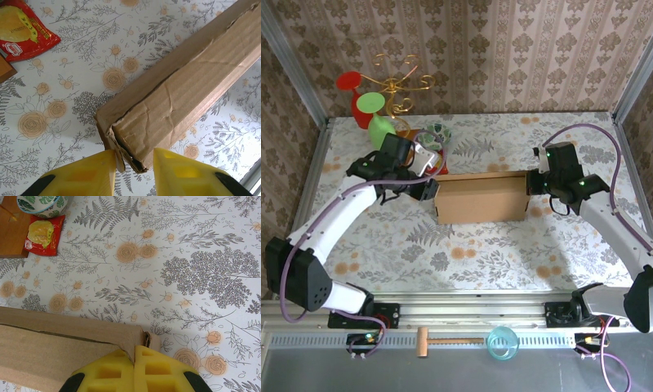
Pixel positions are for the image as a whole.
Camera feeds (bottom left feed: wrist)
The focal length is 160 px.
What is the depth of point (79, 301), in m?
0.311
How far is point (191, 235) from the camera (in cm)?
29.4
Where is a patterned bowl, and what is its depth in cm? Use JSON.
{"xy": [43, 204], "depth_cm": 39.2}
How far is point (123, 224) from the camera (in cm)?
33.6
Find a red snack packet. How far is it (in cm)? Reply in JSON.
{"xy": [43, 234], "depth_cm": 35.7}
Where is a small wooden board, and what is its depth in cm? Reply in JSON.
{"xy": [11, 233], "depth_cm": 38.3}
